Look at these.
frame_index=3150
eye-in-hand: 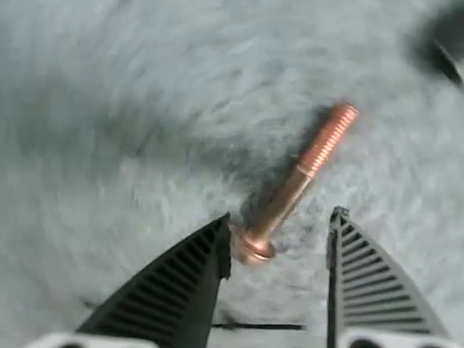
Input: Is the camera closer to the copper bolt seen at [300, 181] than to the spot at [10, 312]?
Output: Yes
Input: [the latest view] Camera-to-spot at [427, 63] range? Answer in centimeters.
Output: ~14.0 centimeters
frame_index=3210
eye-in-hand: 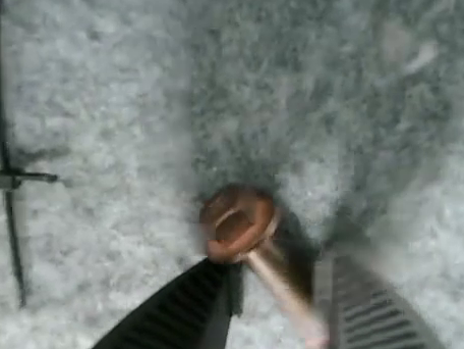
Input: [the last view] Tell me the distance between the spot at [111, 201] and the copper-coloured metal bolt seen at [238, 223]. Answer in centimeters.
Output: ~3.1 centimeters
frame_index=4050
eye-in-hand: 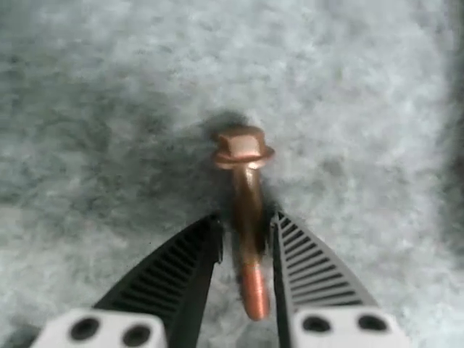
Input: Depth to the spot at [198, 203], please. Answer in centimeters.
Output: ~12.8 centimeters
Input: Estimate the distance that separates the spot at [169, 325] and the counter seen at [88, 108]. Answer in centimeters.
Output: ~8.0 centimeters
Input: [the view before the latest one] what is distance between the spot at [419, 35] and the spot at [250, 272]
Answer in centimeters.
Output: ~6.9 centimeters
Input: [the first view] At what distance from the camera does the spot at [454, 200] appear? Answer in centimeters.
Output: ~15.6 centimeters
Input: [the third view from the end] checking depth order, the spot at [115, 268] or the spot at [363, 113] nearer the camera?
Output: The spot at [363, 113]
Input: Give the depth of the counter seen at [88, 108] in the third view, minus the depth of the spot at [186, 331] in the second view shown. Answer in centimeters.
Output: 2.1 centimeters
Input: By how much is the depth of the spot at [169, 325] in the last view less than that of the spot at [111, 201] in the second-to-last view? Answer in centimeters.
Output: 3.4 centimeters
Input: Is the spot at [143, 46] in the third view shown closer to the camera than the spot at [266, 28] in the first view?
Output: Yes
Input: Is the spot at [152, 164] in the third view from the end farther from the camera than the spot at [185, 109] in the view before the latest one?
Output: Yes
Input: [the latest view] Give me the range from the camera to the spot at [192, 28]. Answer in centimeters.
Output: ~11.5 centimeters
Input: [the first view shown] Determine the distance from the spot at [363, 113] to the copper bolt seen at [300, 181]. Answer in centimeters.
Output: ~3.6 centimeters
